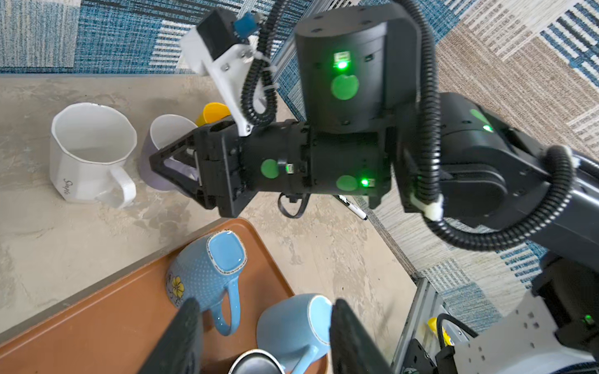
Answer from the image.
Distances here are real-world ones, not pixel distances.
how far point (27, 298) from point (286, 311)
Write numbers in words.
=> thirty centimetres
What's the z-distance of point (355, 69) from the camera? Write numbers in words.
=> fifteen centimetres
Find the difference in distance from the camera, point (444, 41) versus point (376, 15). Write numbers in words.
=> forty-seven centimetres
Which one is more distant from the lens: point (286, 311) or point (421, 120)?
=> point (286, 311)
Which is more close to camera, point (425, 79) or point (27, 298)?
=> point (425, 79)
